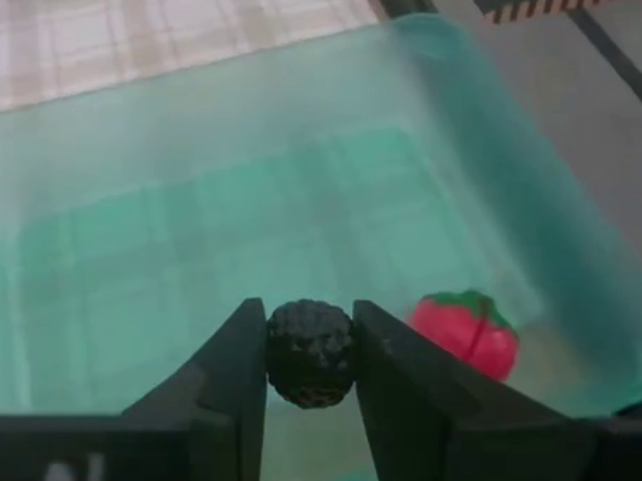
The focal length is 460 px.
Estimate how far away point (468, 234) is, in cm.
24.7
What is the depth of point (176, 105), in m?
0.23
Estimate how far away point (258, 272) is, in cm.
24.0
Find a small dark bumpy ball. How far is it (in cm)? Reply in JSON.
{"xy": [308, 326], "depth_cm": 9.6}
